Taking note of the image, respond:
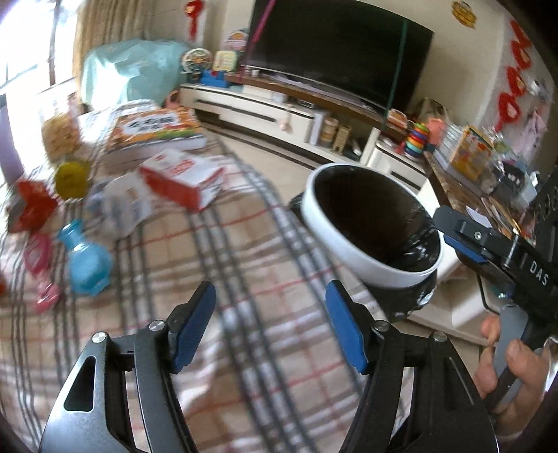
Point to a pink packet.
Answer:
[37,253]

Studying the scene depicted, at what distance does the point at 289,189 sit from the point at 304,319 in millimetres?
1020

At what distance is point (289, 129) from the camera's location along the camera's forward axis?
1291mm

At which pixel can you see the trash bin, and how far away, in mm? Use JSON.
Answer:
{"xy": [370, 222], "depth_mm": 351}

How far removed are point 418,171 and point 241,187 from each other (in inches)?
49.29

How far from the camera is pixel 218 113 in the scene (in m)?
1.438

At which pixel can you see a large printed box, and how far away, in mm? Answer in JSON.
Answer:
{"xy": [157, 127], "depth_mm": 299}

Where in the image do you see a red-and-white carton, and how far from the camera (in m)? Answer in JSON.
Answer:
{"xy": [185, 179], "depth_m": 0.193}

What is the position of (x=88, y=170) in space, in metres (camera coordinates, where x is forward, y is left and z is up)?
(0.190, 0.223, 0.074)

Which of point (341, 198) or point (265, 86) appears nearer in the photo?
point (341, 198)

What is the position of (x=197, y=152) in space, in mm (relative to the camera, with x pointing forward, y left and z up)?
(287, 102, 112)

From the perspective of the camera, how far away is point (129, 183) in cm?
16.1

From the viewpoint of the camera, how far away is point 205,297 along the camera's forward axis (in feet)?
0.331

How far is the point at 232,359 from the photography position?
0.129 metres

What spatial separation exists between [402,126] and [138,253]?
1.384 meters

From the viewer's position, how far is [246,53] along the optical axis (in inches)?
46.36

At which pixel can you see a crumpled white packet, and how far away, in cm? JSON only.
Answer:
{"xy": [120, 205], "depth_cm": 15.4}

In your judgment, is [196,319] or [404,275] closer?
[196,319]

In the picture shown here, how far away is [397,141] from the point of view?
1.078m

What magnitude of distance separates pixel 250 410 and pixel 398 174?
1.355 metres

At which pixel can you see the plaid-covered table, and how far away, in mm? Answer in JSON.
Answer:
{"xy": [195, 250], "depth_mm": 184}

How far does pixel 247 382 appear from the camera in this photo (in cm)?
12.0

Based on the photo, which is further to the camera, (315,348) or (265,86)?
(265,86)
